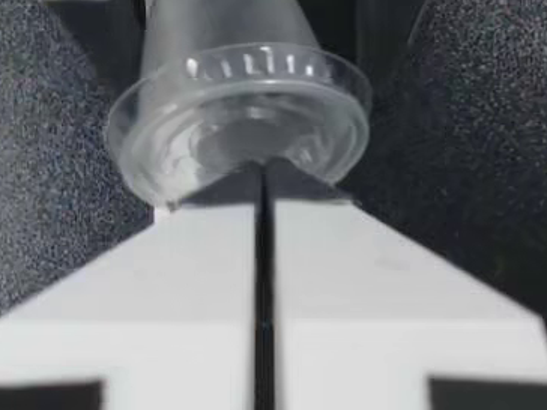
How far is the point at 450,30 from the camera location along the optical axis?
0.182m

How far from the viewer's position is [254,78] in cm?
12.1

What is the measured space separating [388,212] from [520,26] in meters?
0.044

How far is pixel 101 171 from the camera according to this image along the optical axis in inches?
7.04

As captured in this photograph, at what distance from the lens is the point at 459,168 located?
179mm

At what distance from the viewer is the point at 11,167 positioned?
7.08 inches

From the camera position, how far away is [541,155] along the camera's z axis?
0.179m

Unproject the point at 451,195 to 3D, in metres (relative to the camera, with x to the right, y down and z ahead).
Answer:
(0.033, -0.002, 0.179)

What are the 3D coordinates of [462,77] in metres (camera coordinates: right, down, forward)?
(0.036, -0.024, 0.181)

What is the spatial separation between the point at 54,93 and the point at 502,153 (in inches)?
3.34

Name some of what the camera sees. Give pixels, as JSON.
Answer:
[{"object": "thin clear lid", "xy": [238, 128]}]

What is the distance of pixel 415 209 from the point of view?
0.586ft

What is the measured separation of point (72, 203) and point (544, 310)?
0.089 m

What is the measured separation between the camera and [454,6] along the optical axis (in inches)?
7.17
